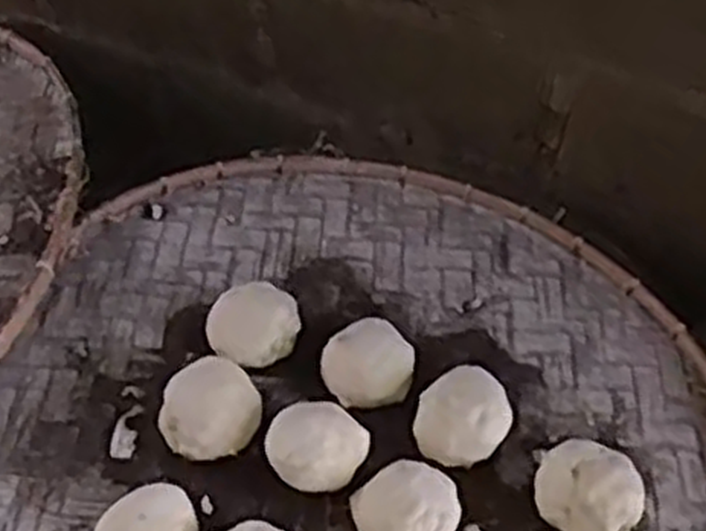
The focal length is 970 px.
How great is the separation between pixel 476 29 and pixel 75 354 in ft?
1.54

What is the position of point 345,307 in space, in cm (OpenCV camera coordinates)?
(-0.8, 3.9, 90.4)

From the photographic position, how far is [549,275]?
94.4 cm

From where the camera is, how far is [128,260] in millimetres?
919

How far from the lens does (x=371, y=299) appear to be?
3.001 ft

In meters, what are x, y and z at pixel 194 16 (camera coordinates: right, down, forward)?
(-0.176, -0.275, 1.064)

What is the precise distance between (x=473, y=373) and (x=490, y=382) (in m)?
0.02

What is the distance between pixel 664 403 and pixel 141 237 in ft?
1.65

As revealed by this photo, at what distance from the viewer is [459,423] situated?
0.79m

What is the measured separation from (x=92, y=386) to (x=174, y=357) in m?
0.07

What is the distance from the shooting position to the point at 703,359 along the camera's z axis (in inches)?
35.26

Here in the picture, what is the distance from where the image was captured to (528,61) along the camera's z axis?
908mm

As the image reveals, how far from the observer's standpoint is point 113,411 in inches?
32.79

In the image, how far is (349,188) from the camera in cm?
99.9

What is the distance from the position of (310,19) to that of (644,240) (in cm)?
40.8

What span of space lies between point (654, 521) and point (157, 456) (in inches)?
16.03

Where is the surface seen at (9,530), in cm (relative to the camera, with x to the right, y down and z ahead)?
(-27.2, 20.9, 76.5)

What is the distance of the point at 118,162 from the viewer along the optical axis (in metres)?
1.28
